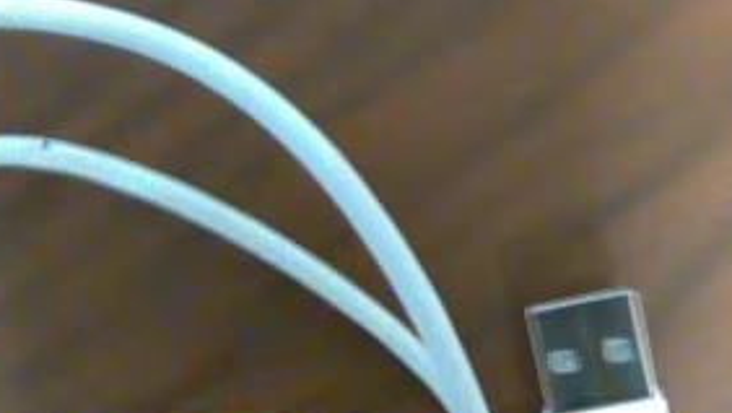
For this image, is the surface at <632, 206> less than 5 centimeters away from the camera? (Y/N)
N
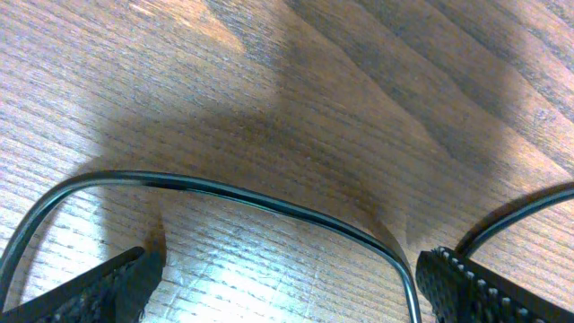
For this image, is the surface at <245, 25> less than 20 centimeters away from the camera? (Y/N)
Y
